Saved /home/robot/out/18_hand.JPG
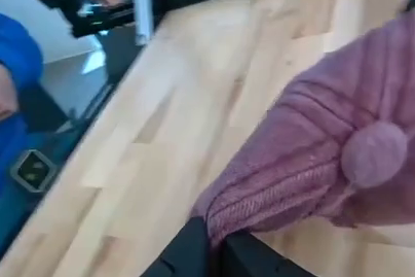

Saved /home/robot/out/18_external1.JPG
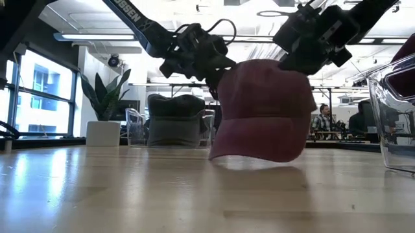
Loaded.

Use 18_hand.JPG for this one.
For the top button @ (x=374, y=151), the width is 1.9 cm.
